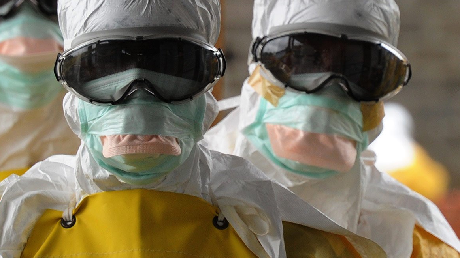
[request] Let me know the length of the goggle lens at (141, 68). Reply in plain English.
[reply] 0.6 feet.
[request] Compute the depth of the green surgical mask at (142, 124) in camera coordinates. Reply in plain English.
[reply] 4.0 feet or so.
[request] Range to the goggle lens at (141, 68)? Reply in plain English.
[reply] 4.1 feet, roughly.
